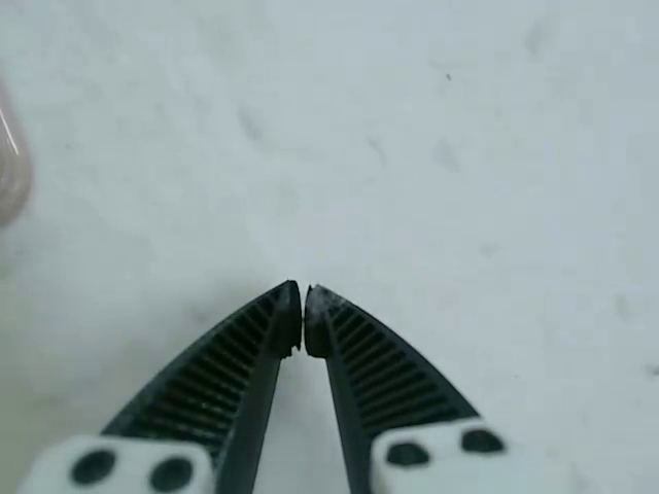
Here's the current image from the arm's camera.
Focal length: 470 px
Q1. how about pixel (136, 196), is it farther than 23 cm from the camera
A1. No

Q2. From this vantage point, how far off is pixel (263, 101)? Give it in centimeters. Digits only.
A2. 17.7

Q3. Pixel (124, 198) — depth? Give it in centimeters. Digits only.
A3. 16.6

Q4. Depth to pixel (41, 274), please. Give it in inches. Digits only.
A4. 6.3

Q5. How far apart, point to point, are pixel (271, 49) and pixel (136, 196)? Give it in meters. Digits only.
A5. 0.074

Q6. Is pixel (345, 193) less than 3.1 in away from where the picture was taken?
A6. No

